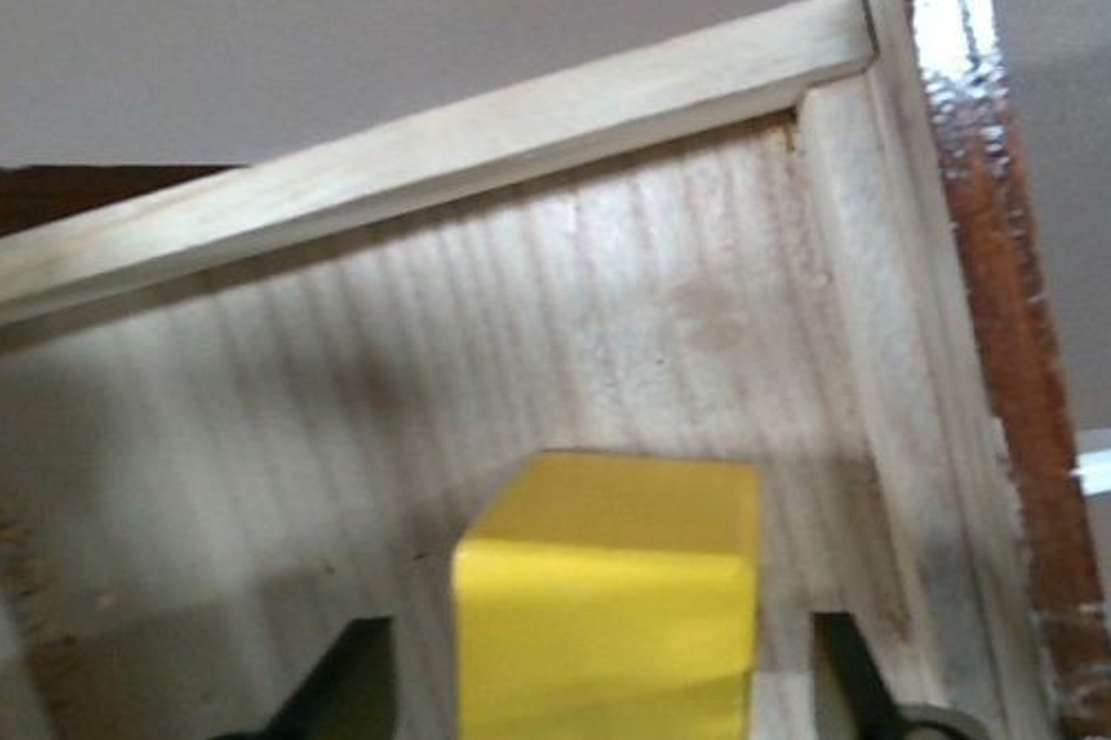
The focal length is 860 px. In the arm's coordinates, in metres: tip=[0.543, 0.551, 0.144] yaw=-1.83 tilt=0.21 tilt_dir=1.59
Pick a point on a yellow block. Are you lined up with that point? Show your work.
Yellow block: pixel (602, 663)
Where the gripper would land: (603, 643)
Error right in the image ≈ 0.006 m
Error up in the image ≈ 0.011 m (measured parallel to the ground, though from here the point appears below the landing spot)
Image right, in the arm's axes = (cos(yaw), sin(yaw)) = (cos(-1.83), sin(-1.83)) = (-0.256, -0.967)
Image up, in the arm's axes = (-sin(yaw), cos(yaw)) = (0.967, -0.256)
Move = error right × image right + error up × image up = 0.006 × (-0.256, -0.967) + 0.011 × (0.967, -0.256) = (0.009, -0.009) m
Target = tip + move = (0.543, 0.551) + (0.009, -0.009) = (0.552, 0.542) m
Length of the move = √(0.009² + (-0.009)²) = 0.013 m
Lined up (within 0.02 m)? 0.013 < 0.02, so yes
